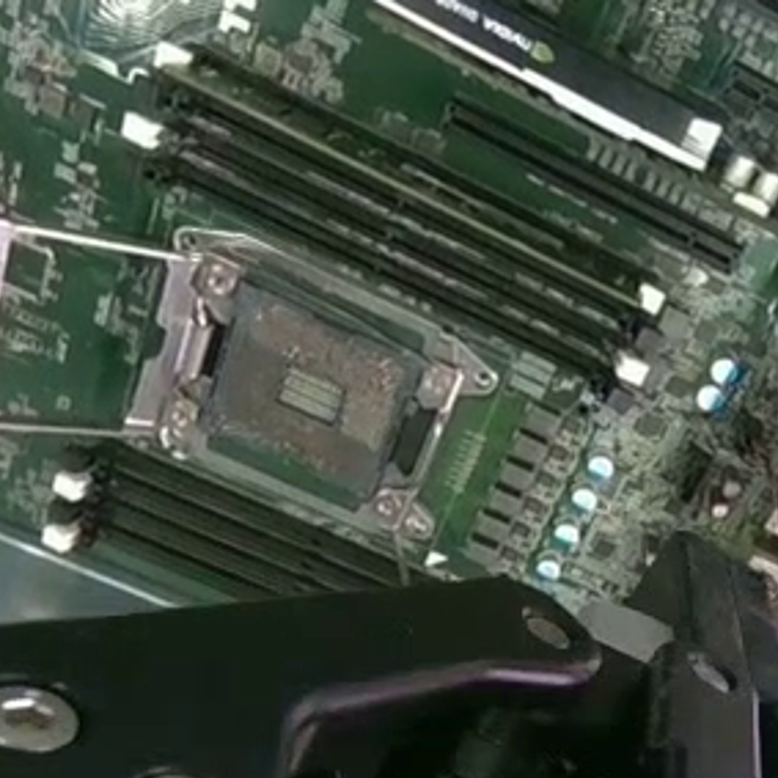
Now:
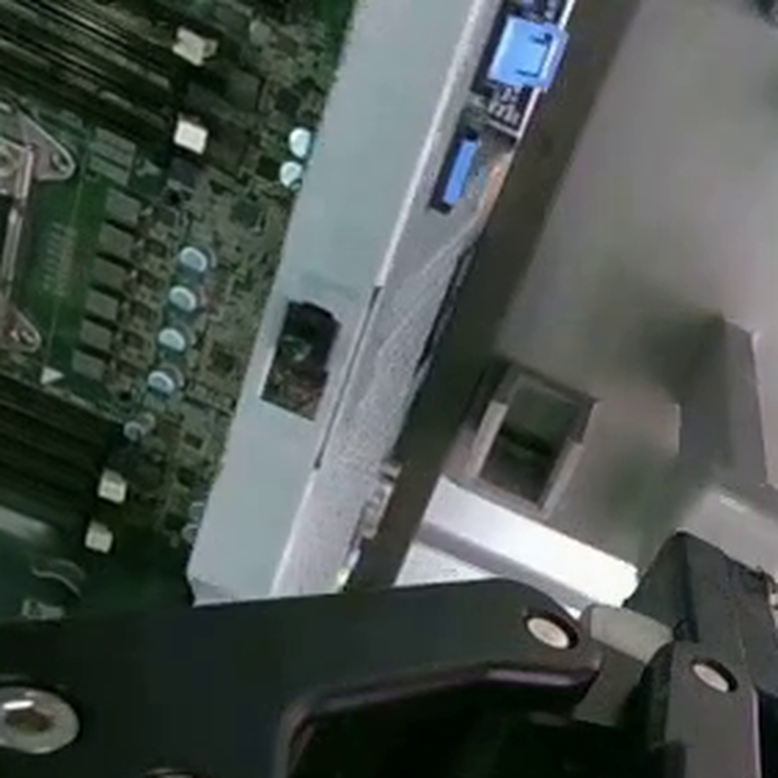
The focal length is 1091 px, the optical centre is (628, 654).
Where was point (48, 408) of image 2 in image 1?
[427, 586]
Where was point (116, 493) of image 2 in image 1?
hidden
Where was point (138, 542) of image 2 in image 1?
hidden
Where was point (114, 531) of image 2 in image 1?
hidden
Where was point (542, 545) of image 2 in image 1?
out of view
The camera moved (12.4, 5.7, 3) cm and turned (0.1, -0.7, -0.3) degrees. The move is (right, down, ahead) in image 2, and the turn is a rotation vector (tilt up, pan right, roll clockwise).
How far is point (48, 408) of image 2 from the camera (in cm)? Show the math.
Match in image 1: (427, 586)
Lens distortion: small
Corrected for the turn = (427, 586) rotated by (-0.1, 0.7, 0.3) degrees = (441, 587)
Shift in x = 441 − 48 = 393 px
Pixels from centre = 441 − 628 = -187 px
Depth = (focal length × move right − pixels from centre × move ahead) / shift = (1091 × 12.4 − (-187) × 3) / 393 = (13528.4 − (-561)) / 393 = 14089.4 / 393 = 35.9 cm
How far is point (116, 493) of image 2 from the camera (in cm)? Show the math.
Match in image 1: hidden, so can't triangulate
Estimated depth ≈ 34.8 cm
